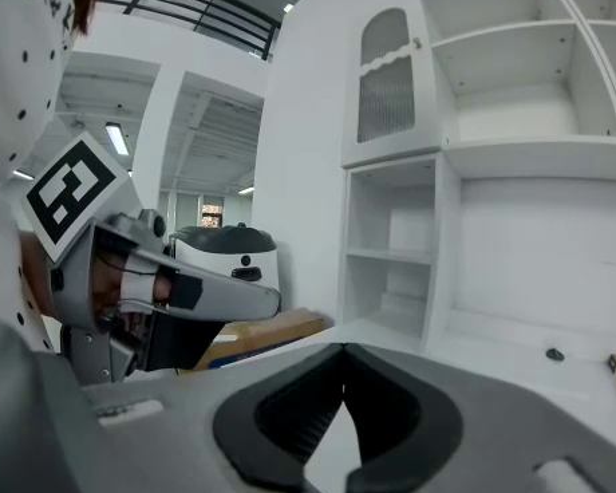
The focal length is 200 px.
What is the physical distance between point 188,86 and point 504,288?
259.3 cm

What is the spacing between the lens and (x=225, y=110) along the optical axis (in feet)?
7.354

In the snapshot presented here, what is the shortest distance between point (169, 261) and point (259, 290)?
0.058 meters

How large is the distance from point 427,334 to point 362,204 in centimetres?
41.3

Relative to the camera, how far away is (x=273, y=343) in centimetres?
76.0

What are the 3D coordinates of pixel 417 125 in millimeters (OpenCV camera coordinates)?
(242, -283, 379)

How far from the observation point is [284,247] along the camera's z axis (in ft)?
4.362

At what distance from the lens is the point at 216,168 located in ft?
14.447

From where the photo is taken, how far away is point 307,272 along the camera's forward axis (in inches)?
44.37

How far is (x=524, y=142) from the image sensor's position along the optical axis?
22.1 cm

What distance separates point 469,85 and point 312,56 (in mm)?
1202

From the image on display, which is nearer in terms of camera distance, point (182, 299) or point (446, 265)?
point (182, 299)

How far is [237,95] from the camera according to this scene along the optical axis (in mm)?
1707

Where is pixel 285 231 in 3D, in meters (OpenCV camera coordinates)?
(-0.143, -0.098, 1.313)

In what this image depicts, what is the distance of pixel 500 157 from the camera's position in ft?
0.998

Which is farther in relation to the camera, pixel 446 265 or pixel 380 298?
pixel 380 298

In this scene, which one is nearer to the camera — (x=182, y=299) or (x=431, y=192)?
(x=182, y=299)

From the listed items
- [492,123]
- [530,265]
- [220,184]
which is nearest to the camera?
[530,265]

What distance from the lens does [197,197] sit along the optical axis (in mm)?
6174

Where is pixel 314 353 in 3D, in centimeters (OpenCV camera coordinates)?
(0.2, 5.3, 9.5)

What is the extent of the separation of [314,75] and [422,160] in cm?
119.3

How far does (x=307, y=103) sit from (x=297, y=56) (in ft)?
2.090

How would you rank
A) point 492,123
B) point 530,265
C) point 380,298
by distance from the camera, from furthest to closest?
point 380,298 → point 492,123 → point 530,265
